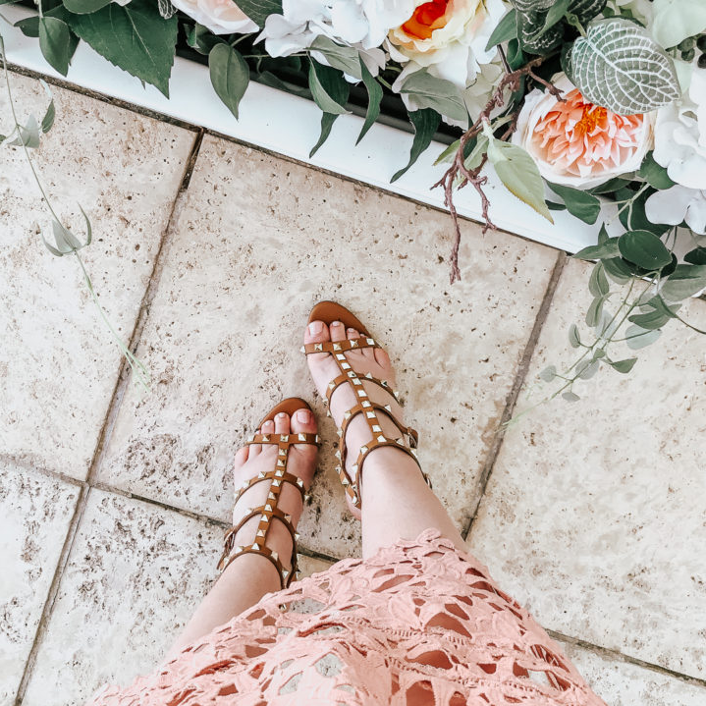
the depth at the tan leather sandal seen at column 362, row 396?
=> The camera is 39.1 inches from the tan leather sandal seen at column 362, row 396.
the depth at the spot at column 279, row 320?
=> The camera is 40.8 inches from the spot at column 279, row 320.
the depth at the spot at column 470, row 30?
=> The camera is 23.5 inches from the spot at column 470, row 30.
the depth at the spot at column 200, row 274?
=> The camera is 40.4 inches from the spot at column 200, row 274.
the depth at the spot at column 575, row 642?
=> The camera is 41.2 inches from the spot at column 575, row 642.
